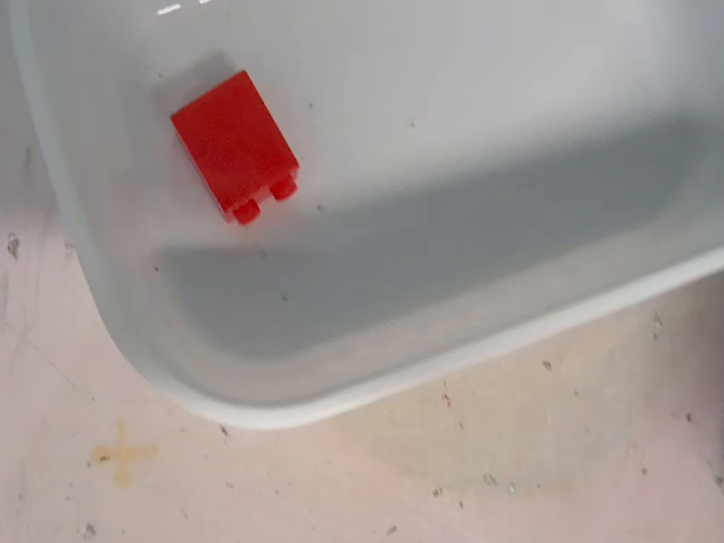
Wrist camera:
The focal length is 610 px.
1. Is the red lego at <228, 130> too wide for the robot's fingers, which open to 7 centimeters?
no
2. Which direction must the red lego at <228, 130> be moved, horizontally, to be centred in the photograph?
right
